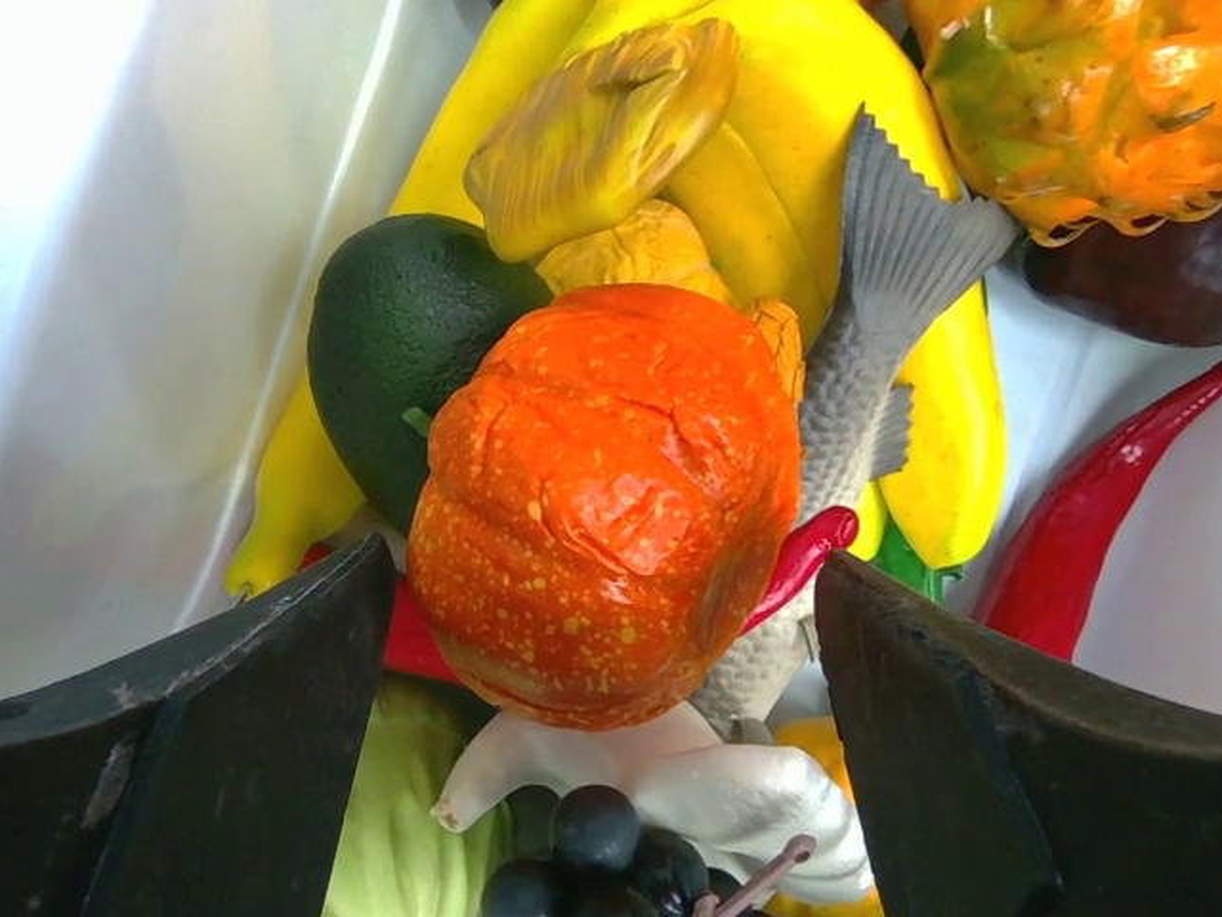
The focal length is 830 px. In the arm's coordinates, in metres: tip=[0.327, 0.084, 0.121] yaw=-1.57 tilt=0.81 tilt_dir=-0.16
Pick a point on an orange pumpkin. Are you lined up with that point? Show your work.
Orange pumpkin: pixel (606, 478)
Where the gripper would land if lowered straight down: (598, 570)
Gap right in the picture ≈ -0.003 m
Gap up in the picture ≈ 0.019 m
Picture right, in the arm's axes = (cos(yaw), sin(yaw)) = (cos(-1.57), sin(-1.57)) = (0.001, -1.000)
Picture up, in the arm's axes = (-sin(yaw), cos(yaw)) = (1.000, 0.001)
Move = gap right * picture right + gap up * picture up = -0.003 * (0.001, -1.000) + 0.019 * (1.000, 0.001) = (0.019, 0.003) m
New position = tip + move = (0.327, 0.084) + (0.019, 0.003) = (0.346, 0.087) m
Length of the move = sqrt(0.019^2 + 0.003^2) = 0.019 m
Lined up (within 0.02 m)? 0.019 < 0.02, so yes
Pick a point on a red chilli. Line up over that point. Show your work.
Red chilli: pixel (1095, 516)
Where the gripper would land if lowered straight down: (598, 570)
Gap right in the picture ≈ 0.175 m
Gap up in the picture ≈ -0.006 m, after correcting for the viewing angle (in raw pixels, the point is above the landing spot)
Picture right, in the arm's axes = (cos(yaw), sin(yaw)) = (cos(-1.57), sin(-1.57)) = (0.001, -1.000)
Picture up, in the arm's axes = (-sin(yaw), cos(yaw)) = (1.000, 0.001)
Move = gap right * picture right + gap up * picture up = 0.175 * (0.001, -1.000) + (-0.006) * (1.000, 0.001) = (-0.006, -0.175) m
New position = tip + move = (0.327, 0.084) + (-0.006, -0.175) = (0.321, -0.091) m
Length of the move = sqrt((-0.006)^2 + (-0.175)^2) = 0.175 m
Lined up before moving (within 0.02 m)? 0.175 >= 0.02, so no
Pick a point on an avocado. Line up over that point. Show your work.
Avocado: pixel (398, 346)
Where the gripper would land if lowered straight down: (598, 570)
Gap right in the picture ≈ -0.036 m
Gap up in the picture ≈ 0.041 m
Picture right, in the arm's axes = (cos(yaw), sin(yaw)) = (cos(-1.57), sin(-1.57)) = (0.001, -1.000)
Picture up, in the arm's axes = (-sin(yaw), cos(yaw)) = (1.000, 0.001)
Move = gap right * picture right + gap up * picture up = -0.036 * (0.001, -1.000) + 0.041 * (1.000, 0.001) = (0.041, 0.036) m
New position = tip + move = (0.327, 0.084) + (0.041, 0.036) = (0.368, 0.120) m
Length of the move = sqrt(0.041^2 + 0.036^2) = 0.055 m
Lined up before moving (within 0.02 m)? 0.055 >= 0.02, so no
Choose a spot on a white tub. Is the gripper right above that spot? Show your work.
White tub: pixel (44, 346)
Where the gripper would land if lowered straight down: (598, 570)
Gap right in the picture ≈ -0.080 m
Gap up in the picture ≈ 0.038 m
Picture right, in the arm's axes = (cos(yaw), sin(yaw)) = (cos(-1.57), sin(-1.57)) = (0.001, -1.000)
Picture up, in the arm's axes = (-sin(yaw), cos(yaw)) = (1.000, 0.001)
Move = gap right * picture right + gap up * picture up = -0.080 * (0.001, -1.000) + 0.038 * (1.000, 0.001) = (0.038, 0.080) m
New position = tip + move = (0.327, 0.084) + (0.038, 0.080) = (0.365, 0.164) m
Length of the move = sqrt(0.038^2 + 0.080^2) = 0.089 m
Lined up (within 0.02 m)? 0.089 >= 0.02, so no
